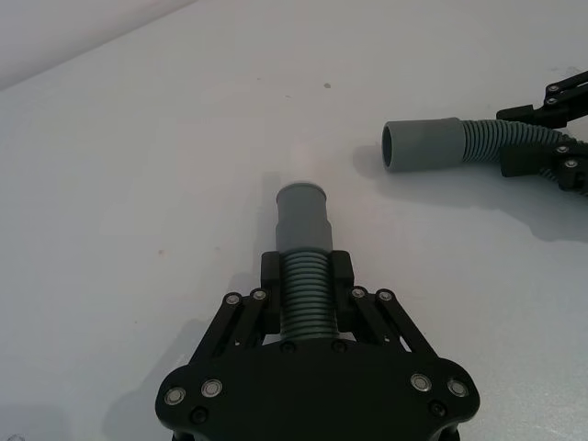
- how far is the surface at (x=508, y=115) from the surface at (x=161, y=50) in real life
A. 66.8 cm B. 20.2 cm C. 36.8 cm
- B
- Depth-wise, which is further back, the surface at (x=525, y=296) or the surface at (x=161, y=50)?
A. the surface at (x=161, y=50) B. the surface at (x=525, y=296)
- A
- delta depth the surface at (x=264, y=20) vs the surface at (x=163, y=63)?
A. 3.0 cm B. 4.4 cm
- B
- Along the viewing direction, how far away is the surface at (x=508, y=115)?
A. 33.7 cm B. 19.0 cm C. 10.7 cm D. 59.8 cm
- B
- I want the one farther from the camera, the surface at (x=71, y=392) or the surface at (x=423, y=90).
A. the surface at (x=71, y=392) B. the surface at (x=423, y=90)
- B
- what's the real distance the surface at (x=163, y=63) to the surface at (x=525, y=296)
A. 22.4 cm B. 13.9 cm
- A
